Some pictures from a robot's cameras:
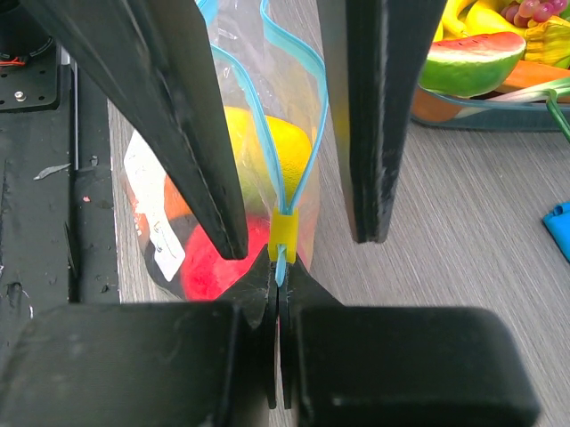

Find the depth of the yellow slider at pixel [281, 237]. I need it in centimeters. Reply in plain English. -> Estimated at 11.8 centimeters.
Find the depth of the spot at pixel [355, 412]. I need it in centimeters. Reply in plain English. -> I'd estimate 3.0 centimeters.
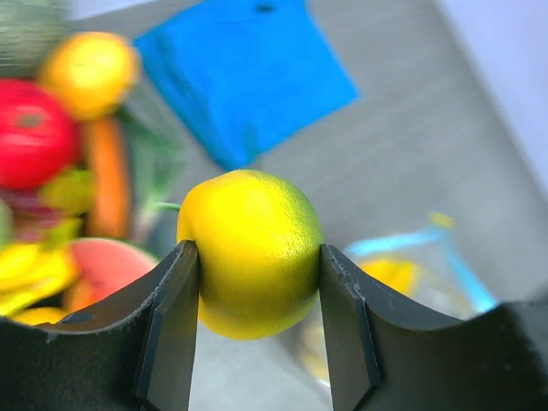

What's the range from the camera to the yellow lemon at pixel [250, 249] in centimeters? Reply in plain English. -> Maybe 12.7 centimeters.
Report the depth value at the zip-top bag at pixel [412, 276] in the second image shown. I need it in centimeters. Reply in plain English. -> Maybe 43.3 centimeters.
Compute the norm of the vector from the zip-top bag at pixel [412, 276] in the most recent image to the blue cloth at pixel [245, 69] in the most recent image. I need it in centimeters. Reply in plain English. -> It's about 33.8 centimeters.
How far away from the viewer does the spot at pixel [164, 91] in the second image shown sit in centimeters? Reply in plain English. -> That's 43.1 centimeters.
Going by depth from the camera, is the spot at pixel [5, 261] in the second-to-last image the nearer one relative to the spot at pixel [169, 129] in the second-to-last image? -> No.
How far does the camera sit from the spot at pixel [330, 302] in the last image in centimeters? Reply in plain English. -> Roughly 11.6 centimeters from the viewpoint.
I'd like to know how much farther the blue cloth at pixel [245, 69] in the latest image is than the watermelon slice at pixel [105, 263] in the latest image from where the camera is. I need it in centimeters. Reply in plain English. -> About 17.7 centimeters further away.
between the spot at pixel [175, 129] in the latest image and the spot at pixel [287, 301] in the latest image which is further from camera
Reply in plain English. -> The farther one is the spot at pixel [175, 129] in the latest image.
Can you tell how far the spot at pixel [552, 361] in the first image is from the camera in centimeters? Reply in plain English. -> The depth is 32.5 centimeters.
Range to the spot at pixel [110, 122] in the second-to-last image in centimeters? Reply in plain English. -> Around 39.5 centimeters.
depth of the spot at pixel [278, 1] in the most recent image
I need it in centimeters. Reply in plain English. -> 49.7 centimeters, roughly.
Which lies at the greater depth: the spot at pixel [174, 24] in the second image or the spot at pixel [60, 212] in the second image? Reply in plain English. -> It's the spot at pixel [174, 24] in the second image.
